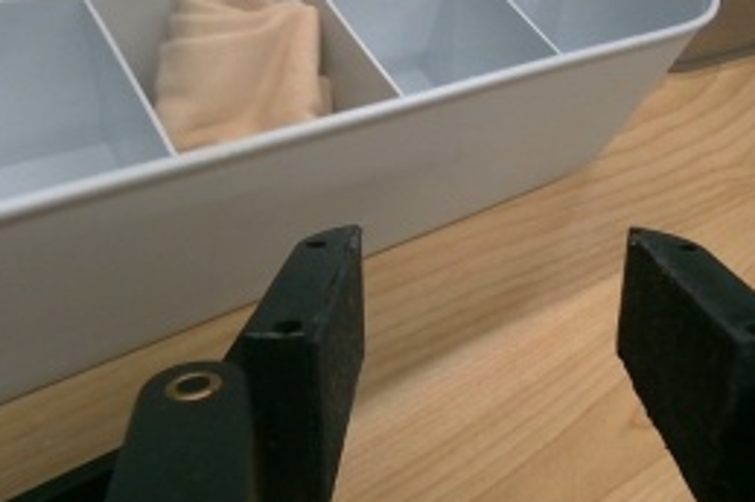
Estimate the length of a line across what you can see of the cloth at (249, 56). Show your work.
Real span ~ 4.4 cm
Opposite edges: (159, 69), (320, 46)
Span in pixels = sqrt((320 - 159)**2 + (69 - 46)**2) = 163 px
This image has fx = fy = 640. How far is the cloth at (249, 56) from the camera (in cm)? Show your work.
Depth = focal length * real span / span in pixels = 640 * 4.4 / 163 = 17.3 cm
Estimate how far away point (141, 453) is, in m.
0.057
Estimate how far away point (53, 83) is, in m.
0.172
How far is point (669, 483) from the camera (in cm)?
18.9
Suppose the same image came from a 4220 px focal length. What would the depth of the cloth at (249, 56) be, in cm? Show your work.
Depth = focal length * real span / span in pixels = 4220 * 4.4 / 163 = 113.9 cm
